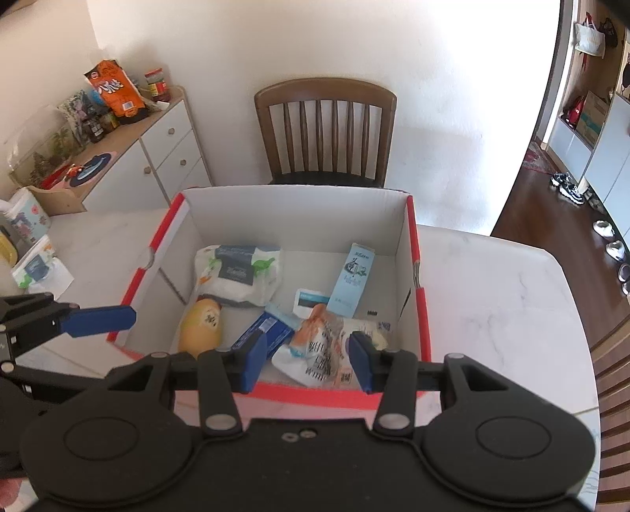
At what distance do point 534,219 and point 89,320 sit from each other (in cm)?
216.2

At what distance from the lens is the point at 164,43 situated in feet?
2.323

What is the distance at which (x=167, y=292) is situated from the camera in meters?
0.325

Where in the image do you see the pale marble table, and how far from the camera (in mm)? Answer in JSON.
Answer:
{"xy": [492, 284], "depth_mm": 353}

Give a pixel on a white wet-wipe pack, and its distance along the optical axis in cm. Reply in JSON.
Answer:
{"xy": [238, 274], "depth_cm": 33.9}

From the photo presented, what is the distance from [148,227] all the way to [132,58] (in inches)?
33.78

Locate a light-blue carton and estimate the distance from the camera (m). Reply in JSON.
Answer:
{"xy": [352, 280], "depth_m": 0.321}

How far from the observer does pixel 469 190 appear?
3.503 feet

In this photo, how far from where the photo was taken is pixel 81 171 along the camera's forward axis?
604mm

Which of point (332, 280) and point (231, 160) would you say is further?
point (231, 160)

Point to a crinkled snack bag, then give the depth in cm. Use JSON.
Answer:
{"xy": [327, 349], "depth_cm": 30.3}

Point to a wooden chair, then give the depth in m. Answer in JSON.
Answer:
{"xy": [327, 130], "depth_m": 0.952}

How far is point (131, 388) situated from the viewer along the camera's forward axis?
68 mm

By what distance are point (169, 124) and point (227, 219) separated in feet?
2.400

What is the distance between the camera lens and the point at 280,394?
205 mm

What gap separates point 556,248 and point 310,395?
6.406ft

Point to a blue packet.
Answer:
[262,326]

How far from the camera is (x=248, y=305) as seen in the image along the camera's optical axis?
14.07 inches

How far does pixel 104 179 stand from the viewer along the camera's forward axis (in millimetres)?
601

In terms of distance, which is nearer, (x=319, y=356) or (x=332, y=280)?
(x=319, y=356)

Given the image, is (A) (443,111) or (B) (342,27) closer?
(B) (342,27)

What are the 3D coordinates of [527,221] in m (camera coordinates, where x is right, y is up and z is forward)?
(1.428, 0.310, 1.498)

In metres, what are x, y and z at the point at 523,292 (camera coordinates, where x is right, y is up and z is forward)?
(0.311, -0.035, 0.339)
